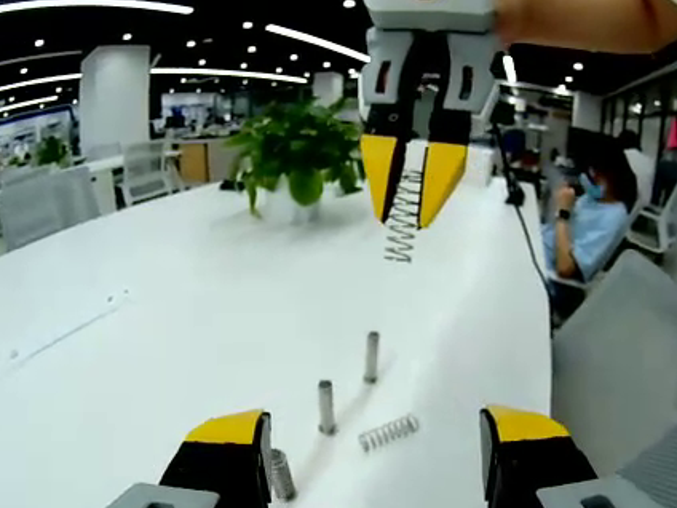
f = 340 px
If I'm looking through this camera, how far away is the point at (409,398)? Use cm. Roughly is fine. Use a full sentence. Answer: From the lens, the point at (409,398) is about 31 cm away.
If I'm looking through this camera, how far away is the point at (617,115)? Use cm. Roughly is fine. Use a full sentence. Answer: From the lens, the point at (617,115) is about 393 cm away.
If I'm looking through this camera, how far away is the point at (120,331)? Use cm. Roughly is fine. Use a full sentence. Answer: From the lens, the point at (120,331) is about 39 cm away.
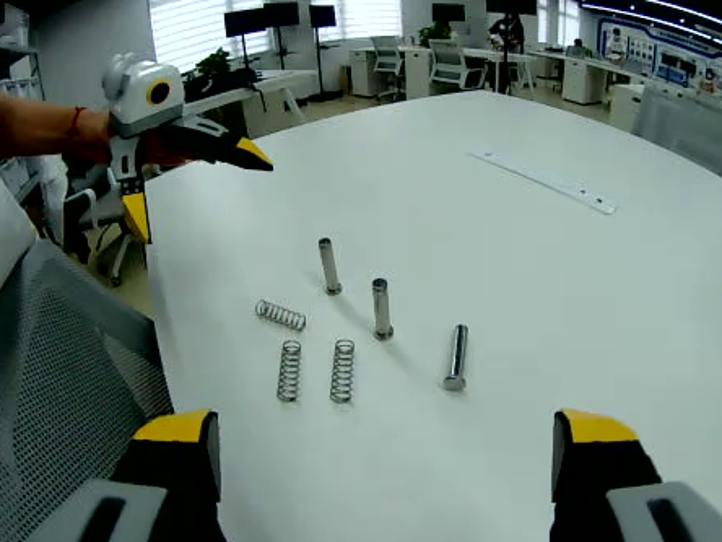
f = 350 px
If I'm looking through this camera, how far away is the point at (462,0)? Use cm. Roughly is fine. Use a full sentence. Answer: From the lens, the point at (462,0) is about 465 cm away.
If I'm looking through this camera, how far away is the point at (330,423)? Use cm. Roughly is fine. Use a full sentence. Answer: From the lens, the point at (330,423) is about 23 cm away.
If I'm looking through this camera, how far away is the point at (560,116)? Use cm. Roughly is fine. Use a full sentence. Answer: From the lens, the point at (560,116) is about 85 cm away.
